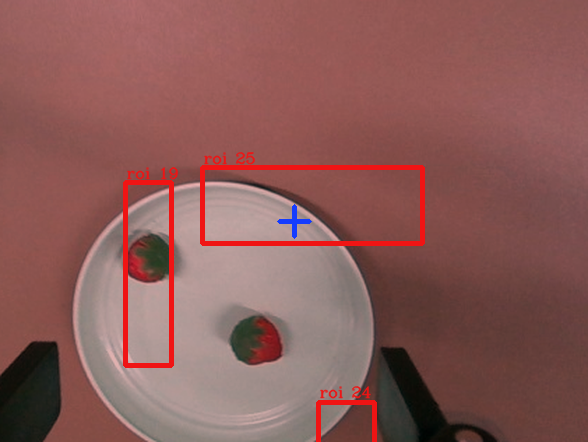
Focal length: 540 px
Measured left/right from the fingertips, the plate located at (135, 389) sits 7cm to the left.
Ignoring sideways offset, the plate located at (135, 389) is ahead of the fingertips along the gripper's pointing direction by 21cm.
